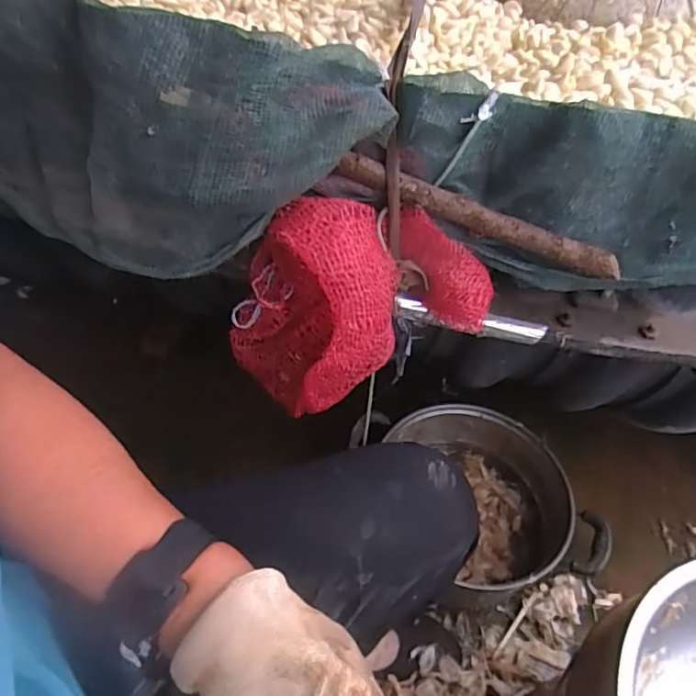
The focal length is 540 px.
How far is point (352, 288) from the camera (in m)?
0.45
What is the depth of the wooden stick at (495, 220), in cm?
49.2
